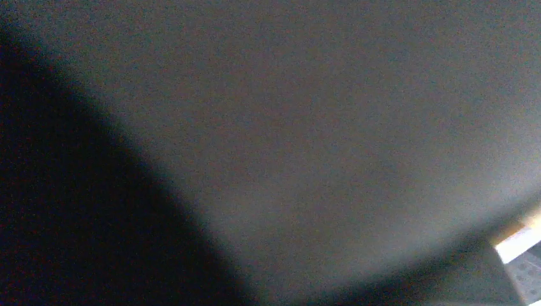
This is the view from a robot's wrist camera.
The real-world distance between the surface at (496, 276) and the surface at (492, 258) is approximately 0.2 centimetres.
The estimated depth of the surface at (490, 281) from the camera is 3.1 centimetres.
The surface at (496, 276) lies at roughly 3.1 centimetres from the camera.
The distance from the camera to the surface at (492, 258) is 3.2 centimetres.
